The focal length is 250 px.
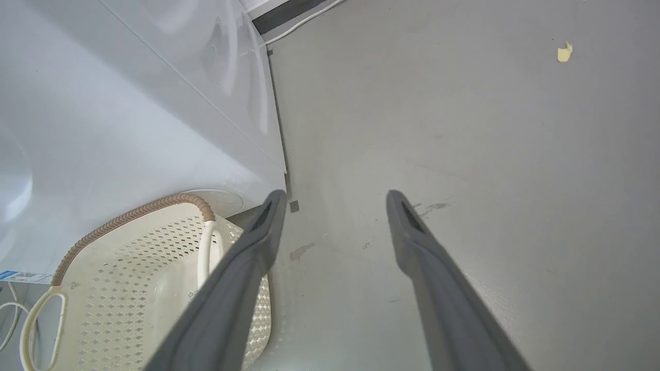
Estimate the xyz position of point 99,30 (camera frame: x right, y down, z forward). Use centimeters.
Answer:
(-16.9, -11.2, 17.7)

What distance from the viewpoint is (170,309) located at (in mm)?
420

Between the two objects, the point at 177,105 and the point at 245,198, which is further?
the point at 245,198

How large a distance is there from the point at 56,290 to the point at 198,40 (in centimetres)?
40.8

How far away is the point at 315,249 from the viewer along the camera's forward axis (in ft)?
1.287

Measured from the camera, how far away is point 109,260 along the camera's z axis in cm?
39.1

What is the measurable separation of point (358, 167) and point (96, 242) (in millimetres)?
417

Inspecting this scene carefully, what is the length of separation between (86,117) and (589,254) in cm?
53.4

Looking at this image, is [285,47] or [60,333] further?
[285,47]

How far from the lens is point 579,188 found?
306 mm

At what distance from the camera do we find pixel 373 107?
46.8 centimetres

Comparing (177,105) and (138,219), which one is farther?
(138,219)

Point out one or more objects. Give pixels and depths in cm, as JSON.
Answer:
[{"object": "washing machine", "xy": [129, 103], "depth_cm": 21.1}]

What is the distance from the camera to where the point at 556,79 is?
372mm

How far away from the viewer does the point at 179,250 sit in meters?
0.429

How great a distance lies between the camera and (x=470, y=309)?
0.060 m

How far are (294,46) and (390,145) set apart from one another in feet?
1.303

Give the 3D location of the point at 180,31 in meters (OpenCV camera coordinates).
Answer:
(-0.172, -0.175, 0.287)
